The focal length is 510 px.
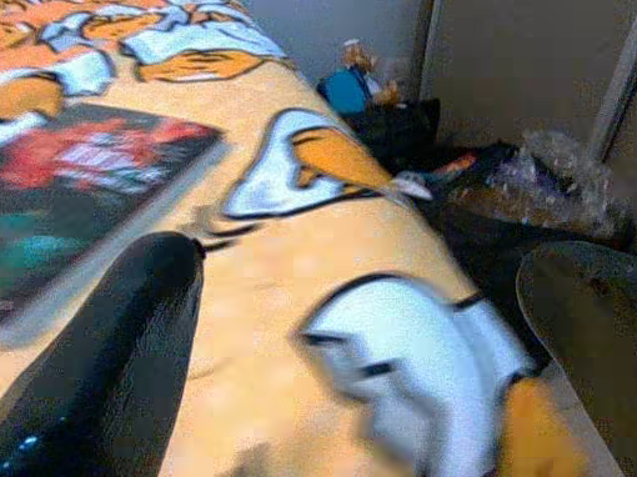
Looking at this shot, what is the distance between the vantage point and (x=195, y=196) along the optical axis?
0.33m

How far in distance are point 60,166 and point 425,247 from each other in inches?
9.72

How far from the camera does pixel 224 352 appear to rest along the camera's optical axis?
24.0 centimetres

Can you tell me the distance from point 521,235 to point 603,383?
81.3cm

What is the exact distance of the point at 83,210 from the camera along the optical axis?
299mm

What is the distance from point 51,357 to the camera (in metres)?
0.07

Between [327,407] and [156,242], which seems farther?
[327,407]

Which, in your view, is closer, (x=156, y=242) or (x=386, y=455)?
(x=156, y=242)

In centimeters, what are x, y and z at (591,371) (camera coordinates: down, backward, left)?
(2.2, -8.4, -4.6)

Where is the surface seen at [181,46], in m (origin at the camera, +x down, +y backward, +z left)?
(-0.215, -0.558, 0.154)

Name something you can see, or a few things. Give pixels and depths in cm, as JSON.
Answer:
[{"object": "book", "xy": [46, 191], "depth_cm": 31.2}]

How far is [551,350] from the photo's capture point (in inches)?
3.80

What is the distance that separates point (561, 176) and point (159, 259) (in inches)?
37.72

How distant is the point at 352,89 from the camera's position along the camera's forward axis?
117.8 centimetres

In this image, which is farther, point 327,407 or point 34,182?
point 34,182

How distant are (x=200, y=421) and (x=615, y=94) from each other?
0.96 m

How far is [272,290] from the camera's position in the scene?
26.9 centimetres

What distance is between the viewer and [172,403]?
0.09 m
